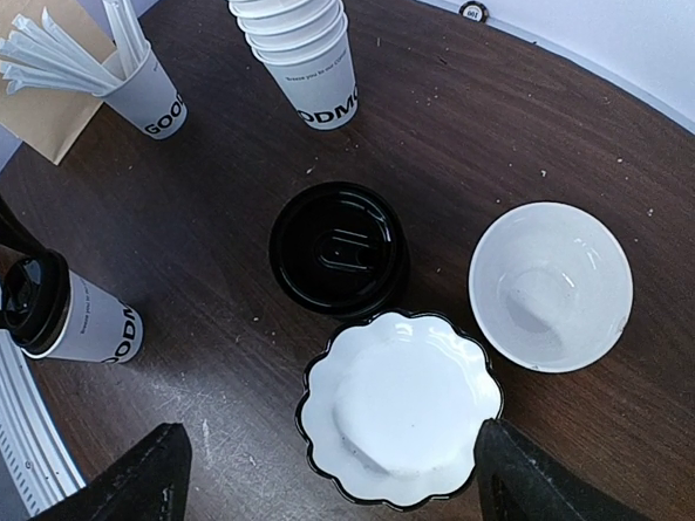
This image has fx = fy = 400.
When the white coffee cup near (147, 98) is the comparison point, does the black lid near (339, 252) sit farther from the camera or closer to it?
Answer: closer
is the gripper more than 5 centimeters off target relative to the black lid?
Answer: no
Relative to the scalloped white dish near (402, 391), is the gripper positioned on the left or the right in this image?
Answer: left
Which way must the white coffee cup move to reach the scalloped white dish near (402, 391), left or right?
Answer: right
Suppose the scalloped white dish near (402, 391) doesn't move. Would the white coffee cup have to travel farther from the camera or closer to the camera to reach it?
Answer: closer
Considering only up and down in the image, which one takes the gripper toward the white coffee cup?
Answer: up
